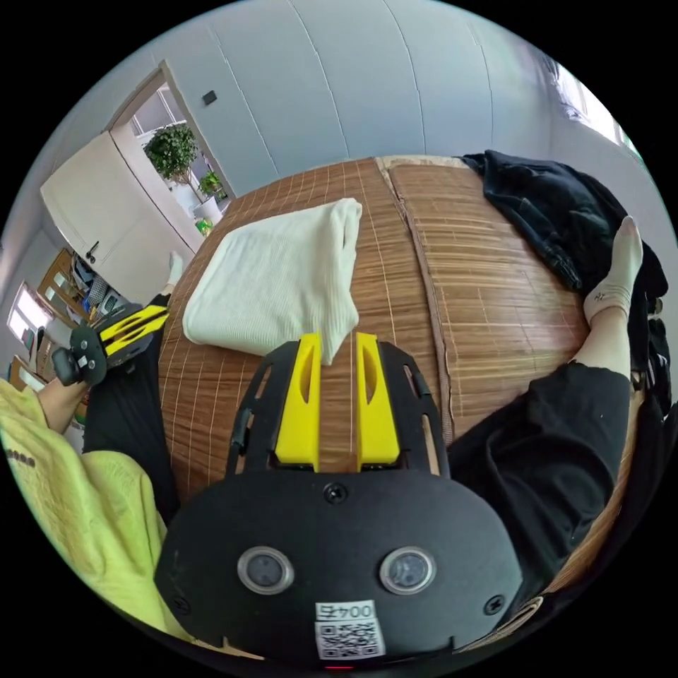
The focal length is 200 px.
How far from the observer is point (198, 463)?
0.922 feet

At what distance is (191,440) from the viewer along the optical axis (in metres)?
0.305

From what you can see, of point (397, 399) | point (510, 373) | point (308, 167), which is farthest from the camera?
point (308, 167)

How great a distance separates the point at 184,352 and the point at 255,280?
0.963ft

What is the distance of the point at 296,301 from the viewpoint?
0.892ft

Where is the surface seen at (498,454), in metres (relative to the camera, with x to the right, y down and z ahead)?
(0.196, 0.136, 0.173)

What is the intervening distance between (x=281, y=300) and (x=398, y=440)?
264mm

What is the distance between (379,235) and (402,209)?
0.141 metres

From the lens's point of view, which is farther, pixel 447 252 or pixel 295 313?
pixel 447 252

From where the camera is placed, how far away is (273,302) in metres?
0.285

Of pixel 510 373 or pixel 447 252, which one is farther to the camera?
pixel 447 252

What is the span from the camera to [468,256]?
325 millimetres

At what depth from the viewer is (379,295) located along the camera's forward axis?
33.7 cm

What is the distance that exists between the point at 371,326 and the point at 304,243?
0.179m

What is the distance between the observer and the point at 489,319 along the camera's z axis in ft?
0.861

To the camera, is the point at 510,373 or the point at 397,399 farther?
the point at 510,373

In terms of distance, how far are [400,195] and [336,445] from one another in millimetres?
668

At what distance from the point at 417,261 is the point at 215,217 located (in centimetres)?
319.8

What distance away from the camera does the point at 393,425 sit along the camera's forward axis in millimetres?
69

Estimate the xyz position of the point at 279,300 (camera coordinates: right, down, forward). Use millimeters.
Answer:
(-93, -66, 283)

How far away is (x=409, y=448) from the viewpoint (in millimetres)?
61

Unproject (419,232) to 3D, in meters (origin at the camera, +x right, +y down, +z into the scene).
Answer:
(0.176, -0.252, 0.384)

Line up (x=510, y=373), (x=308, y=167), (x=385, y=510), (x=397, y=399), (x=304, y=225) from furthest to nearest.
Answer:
1. (x=308, y=167)
2. (x=304, y=225)
3. (x=510, y=373)
4. (x=397, y=399)
5. (x=385, y=510)
